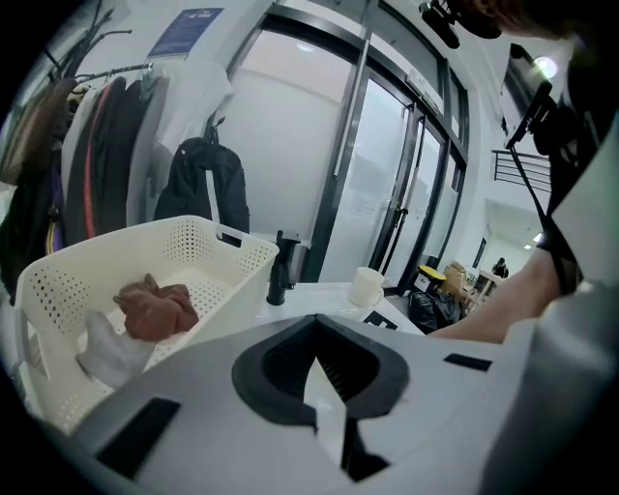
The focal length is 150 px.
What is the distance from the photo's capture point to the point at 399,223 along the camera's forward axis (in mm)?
1479

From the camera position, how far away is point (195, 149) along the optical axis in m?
0.339

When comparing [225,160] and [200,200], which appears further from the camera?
[225,160]

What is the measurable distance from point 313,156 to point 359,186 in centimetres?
47.6

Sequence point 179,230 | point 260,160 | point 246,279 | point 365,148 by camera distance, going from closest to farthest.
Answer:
point 246,279
point 179,230
point 260,160
point 365,148

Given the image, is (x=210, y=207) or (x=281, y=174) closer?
(x=210, y=207)

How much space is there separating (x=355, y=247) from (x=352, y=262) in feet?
0.534

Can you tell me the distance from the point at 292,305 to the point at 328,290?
0.419ft

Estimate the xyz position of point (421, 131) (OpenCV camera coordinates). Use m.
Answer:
(1.273, -1.328, 1.198)

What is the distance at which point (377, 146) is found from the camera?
1.132m

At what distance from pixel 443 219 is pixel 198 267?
9.830 ft

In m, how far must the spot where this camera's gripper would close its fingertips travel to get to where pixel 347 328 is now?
0.030

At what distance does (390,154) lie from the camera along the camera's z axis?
47.41 inches

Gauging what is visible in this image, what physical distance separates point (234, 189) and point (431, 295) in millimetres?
2567

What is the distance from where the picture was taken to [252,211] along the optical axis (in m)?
1.001

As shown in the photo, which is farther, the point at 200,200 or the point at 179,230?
the point at 200,200

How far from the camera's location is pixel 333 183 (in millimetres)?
1076

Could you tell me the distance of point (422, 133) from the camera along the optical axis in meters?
1.201

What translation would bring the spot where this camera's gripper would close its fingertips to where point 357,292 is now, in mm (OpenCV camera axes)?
(120, 82, 281)

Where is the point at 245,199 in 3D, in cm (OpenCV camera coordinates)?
(-25.0, -16.9, 50.7)

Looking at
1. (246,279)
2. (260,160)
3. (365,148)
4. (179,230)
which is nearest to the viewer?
(246,279)

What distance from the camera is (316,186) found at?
1.089m

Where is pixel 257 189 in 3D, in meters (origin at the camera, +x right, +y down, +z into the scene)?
(-0.380, -0.393, 0.957)

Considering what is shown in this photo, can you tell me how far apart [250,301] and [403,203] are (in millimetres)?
1744

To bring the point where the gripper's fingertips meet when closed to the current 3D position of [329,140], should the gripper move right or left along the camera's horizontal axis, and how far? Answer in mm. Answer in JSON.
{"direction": "right", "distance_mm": 128}

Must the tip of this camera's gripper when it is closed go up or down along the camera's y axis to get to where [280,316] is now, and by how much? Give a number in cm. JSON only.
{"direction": "down", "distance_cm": 10.5}

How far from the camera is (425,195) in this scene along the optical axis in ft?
5.163
